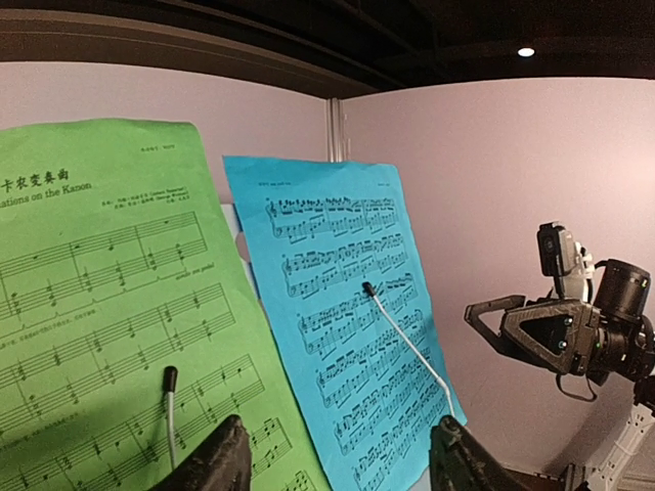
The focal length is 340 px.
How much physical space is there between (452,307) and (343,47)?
10.030 feet

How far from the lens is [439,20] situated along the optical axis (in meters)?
2.701

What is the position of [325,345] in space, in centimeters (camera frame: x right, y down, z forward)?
(-0.7, 6.2, 23.4)

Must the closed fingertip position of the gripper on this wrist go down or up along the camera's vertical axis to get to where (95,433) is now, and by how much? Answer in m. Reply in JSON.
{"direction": "down", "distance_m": 0.026}

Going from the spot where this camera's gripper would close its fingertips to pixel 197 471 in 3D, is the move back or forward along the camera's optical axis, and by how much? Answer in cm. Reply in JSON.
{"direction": "back", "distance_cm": 3.2}

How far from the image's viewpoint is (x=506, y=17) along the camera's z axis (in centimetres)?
231.8

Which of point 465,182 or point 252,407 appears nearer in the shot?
point 252,407

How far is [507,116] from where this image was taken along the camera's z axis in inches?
25.09

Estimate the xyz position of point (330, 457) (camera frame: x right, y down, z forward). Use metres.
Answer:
(-0.004, 0.135, 0.205)

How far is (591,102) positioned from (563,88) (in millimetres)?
65

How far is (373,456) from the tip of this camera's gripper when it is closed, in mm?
177

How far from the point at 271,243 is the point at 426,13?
340.0 centimetres

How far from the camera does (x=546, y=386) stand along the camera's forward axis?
2.243ft

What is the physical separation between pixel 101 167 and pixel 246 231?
95 mm

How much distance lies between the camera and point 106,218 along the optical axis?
0.144m

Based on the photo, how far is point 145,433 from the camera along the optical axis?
132 millimetres

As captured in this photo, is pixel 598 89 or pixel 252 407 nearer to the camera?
pixel 252 407

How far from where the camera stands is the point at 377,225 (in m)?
0.318

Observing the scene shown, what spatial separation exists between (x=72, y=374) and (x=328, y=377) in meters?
0.161

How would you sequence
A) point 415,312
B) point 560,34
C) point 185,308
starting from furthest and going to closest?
point 560,34 > point 415,312 > point 185,308

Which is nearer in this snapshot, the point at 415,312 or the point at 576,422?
the point at 415,312

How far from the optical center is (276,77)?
299.7cm

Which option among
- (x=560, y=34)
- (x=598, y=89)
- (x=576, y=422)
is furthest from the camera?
(x=560, y=34)

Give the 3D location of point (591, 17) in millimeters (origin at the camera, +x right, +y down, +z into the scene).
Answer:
(2125, -1989, 1847)

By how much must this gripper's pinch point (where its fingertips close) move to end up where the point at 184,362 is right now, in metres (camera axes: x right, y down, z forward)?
(-0.078, 0.001, 0.066)

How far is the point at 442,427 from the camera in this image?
8.5 centimetres

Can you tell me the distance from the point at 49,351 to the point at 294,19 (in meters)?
3.083
